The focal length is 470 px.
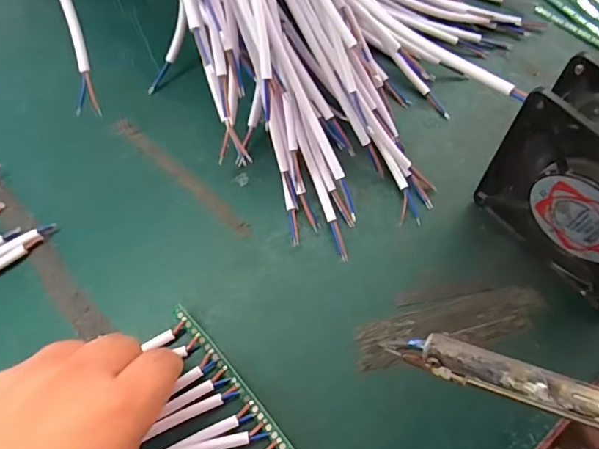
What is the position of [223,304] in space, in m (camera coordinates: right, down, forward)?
(-0.045, 0.050, 0.306)

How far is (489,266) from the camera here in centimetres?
30.6

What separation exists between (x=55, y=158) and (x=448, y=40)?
314 millimetres

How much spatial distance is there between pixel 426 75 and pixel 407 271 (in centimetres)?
16.3

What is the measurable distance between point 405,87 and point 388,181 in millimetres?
87

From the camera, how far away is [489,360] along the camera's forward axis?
189 mm

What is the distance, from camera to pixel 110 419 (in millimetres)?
203

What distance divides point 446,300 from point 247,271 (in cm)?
13.1

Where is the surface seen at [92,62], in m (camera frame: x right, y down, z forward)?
(-0.161, -0.129, 0.397)

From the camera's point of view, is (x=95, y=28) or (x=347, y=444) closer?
(x=347, y=444)

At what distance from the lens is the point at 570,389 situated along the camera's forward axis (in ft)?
0.563

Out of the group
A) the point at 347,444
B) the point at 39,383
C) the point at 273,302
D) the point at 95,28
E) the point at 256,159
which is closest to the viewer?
the point at 39,383

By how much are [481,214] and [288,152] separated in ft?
0.461

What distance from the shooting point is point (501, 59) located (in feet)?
1.217

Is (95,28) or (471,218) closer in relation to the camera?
(471,218)

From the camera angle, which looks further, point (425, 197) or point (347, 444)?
point (425, 197)

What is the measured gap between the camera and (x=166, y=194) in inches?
13.55

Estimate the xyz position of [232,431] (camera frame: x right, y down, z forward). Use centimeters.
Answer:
(-3.6, 11.6, 27.3)

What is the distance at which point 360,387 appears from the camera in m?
0.279

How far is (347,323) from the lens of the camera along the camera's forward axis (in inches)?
11.64

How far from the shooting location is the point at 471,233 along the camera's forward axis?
31.6 centimetres

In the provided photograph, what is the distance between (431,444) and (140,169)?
10.44 inches

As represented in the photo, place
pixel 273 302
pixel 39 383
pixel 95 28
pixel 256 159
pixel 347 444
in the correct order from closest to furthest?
pixel 39 383 → pixel 347 444 → pixel 273 302 → pixel 256 159 → pixel 95 28
